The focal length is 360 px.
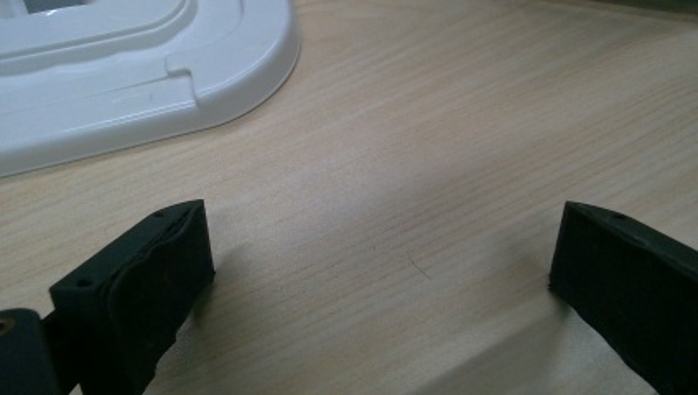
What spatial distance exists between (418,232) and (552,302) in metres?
0.041

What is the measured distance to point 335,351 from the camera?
0.094 metres

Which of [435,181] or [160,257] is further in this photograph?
[435,181]

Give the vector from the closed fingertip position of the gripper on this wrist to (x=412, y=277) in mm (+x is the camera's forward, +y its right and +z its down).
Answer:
(-11, 8, 15)

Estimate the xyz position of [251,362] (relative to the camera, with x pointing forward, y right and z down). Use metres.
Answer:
(0.093, -0.026, 0.043)

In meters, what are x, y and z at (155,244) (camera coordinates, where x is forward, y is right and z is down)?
(0.068, -0.037, 0.009)

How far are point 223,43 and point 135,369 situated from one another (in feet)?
0.351

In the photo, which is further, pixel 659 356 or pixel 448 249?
pixel 448 249

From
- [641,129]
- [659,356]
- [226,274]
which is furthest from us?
[641,129]

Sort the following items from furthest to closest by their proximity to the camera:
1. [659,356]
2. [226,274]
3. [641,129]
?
[641,129] → [226,274] → [659,356]

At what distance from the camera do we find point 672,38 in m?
0.142

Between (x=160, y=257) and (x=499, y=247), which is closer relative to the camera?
(x=160, y=257)

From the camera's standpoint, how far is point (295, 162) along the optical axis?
119 mm

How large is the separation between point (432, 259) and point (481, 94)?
66 mm

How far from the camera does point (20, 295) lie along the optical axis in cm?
10.1

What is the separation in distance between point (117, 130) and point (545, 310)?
0.141 metres

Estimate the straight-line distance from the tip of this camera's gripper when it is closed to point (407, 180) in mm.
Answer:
16

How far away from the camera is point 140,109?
11.6cm

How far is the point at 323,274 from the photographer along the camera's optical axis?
0.337 feet

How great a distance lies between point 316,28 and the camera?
146mm

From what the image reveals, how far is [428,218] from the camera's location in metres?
0.110

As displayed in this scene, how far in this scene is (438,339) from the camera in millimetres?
95

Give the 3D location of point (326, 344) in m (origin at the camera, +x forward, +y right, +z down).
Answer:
(0.095, -0.006, 0.039)

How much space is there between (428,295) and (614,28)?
13.8cm

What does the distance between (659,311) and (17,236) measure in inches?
6.43

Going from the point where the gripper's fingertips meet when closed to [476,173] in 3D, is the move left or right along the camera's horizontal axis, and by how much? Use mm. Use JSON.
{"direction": "right", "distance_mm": 32}

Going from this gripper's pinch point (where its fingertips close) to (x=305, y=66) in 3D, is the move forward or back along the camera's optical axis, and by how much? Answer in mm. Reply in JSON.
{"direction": "forward", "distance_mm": 24}
